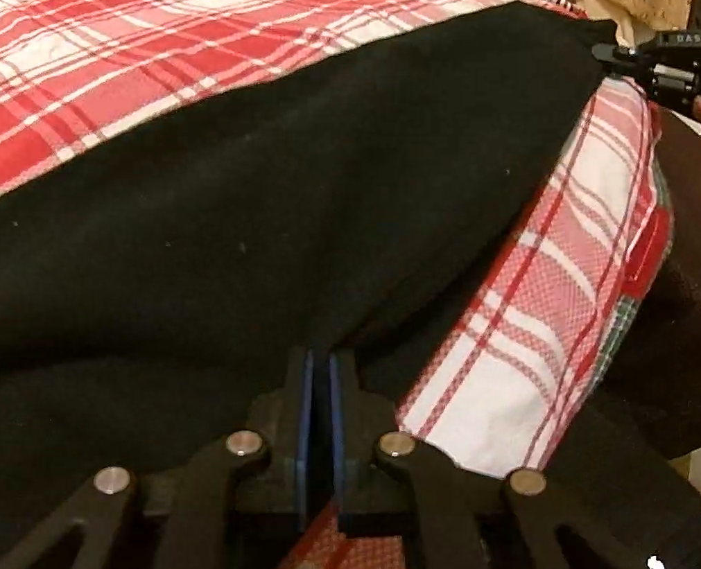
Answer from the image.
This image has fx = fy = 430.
- Estimate the distance from the camera to the point at <160, 425>. In cm, please. Roughly is fine.
- Maybe 11 centimetres.
- Give the depth of the point at <680, 264> relative to the camera. In cm, please. Roughly is fine.
- That's 22 centimetres.
- Give me the range from the camera to the point at <69, 2>. In cm, please. Roughly is fine.
- Estimated at 24 centimetres.
- Less than 20 centimetres between the lens and the point at <35, 463>? Return a boolean.
- true
- If I'm looking through this camera, how far away is the point at <51, 236>? In cm, please. Roughly is fine.
- Estimated at 12 centimetres.
- What distance separates the point at <35, 463> from the point at <670, 393>? In cm, please. Roughly is fine.
- About 36 centimetres apart.
